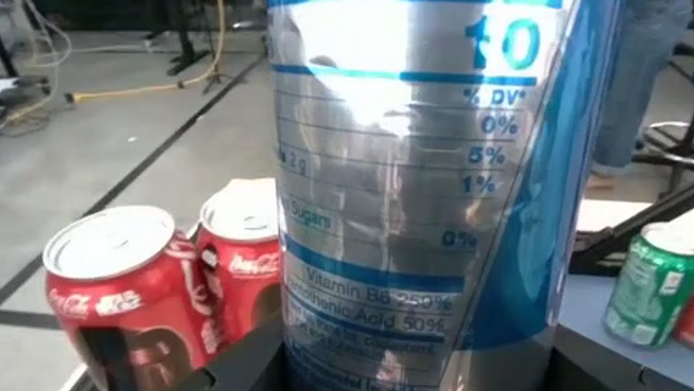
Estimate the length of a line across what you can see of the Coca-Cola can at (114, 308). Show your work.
Actual size ≈ 7.4 cm
Edges: (69, 335), (199, 260)
Size in pixels = √((199 − 69)² + (335 − 260)²) = 150 px
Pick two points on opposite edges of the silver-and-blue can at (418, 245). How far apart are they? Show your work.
Actual size ≈ 4.6 cm
Edges: (283, 245), (570, 245)
Size in pixels = 570 − 283 = 287 px
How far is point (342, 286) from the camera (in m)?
0.070
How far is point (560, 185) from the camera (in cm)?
6.7
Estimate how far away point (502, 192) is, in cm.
6.3
